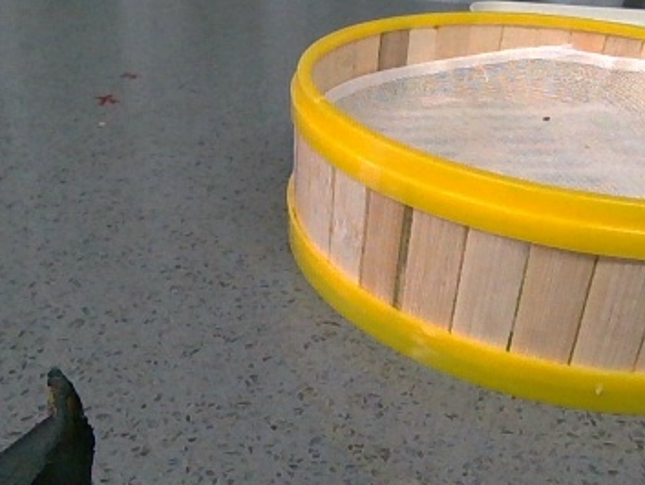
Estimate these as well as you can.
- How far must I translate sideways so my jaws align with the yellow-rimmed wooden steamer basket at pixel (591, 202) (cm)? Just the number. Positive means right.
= 5.9
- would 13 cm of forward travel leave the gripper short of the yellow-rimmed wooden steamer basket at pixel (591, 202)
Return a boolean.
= false
